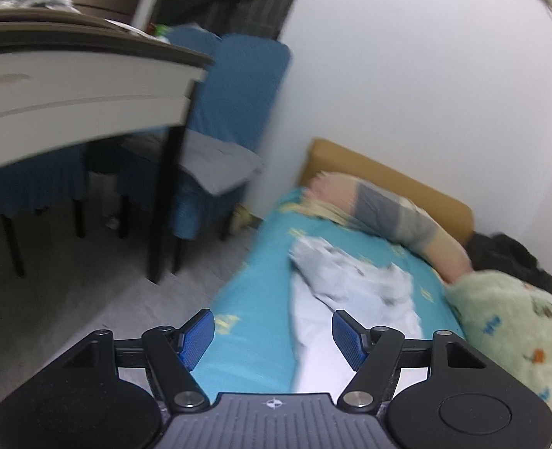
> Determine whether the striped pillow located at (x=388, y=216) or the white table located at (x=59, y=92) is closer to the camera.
the white table
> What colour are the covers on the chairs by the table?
Blue
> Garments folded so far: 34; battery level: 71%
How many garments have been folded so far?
So far, 34 garments have been folded.
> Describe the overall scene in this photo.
A room with pale walls has a bed spread with a turquoise sheet, pillows and a rumpled white cloth. To the left, a table with dark legs stands beside blue-covered chairs on a grey floor. The black fingers of a gripper show along the bottom edge.
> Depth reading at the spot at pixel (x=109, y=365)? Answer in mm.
66mm
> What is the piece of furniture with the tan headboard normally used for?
Sleeping or resting
